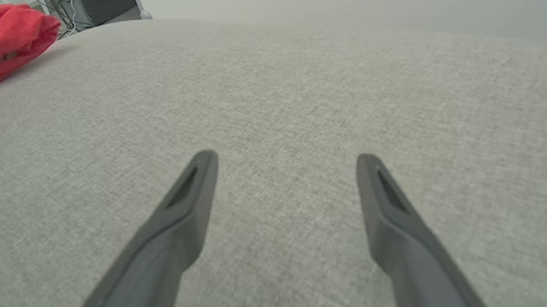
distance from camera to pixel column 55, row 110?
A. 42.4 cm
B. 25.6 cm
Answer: B.
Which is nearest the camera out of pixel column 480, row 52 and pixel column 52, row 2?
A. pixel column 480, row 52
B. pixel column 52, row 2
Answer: A.
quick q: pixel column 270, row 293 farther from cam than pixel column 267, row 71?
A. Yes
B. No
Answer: B.
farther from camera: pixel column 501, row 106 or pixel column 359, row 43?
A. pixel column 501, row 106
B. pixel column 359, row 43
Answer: B.
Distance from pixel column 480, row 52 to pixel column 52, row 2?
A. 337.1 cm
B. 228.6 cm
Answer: B.
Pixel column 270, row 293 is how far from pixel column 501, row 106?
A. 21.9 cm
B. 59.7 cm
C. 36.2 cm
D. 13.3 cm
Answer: D.
